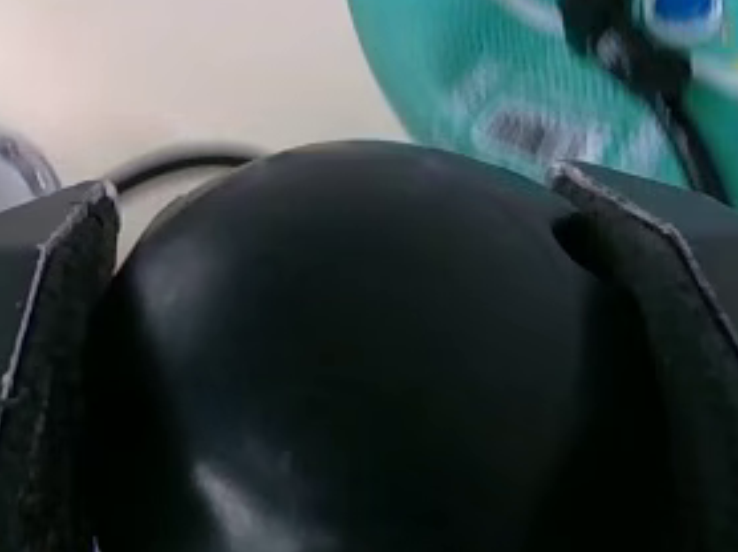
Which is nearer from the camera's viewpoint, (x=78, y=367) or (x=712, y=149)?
(x=78, y=367)

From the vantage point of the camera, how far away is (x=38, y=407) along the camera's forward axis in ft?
0.225

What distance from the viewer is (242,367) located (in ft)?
0.245

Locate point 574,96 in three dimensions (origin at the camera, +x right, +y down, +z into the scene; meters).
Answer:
(0.051, -0.045, 0.263)

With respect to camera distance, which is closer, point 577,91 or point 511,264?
point 511,264

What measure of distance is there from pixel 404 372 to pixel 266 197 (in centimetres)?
2.0

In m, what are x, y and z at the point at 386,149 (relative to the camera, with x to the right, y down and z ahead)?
(0.001, -0.011, 0.091)

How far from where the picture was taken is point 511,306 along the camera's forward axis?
78mm

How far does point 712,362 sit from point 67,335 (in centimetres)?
4.5

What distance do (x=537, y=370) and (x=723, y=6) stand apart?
0.641 ft

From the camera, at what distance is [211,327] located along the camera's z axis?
7.7 cm

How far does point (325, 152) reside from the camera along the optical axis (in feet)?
0.295

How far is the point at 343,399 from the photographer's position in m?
0.073

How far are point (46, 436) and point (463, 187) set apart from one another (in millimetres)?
38

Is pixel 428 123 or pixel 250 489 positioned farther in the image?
pixel 428 123

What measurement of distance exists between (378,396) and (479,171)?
0.084ft

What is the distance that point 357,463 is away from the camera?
0.072 metres

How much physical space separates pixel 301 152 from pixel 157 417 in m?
0.028

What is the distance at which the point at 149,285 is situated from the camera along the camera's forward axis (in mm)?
82

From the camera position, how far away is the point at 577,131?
0.261m

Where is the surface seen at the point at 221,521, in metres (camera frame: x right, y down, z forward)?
(-0.010, 0.016, 0.072)
